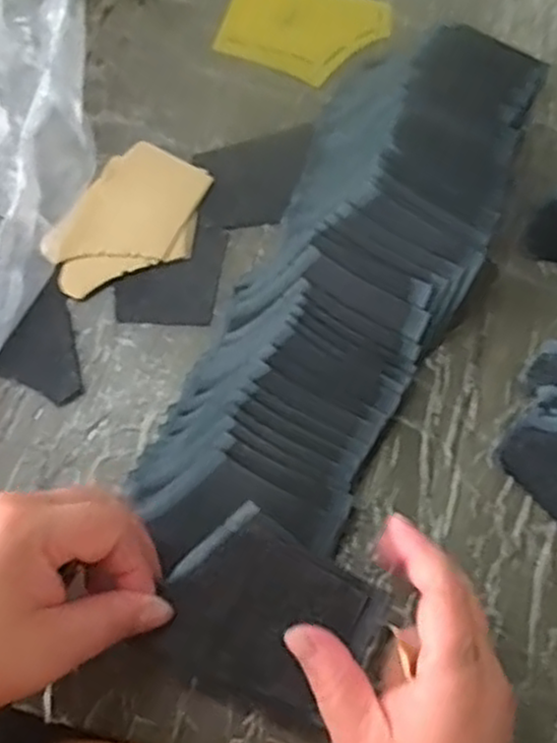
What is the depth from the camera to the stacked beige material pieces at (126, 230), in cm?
44.3
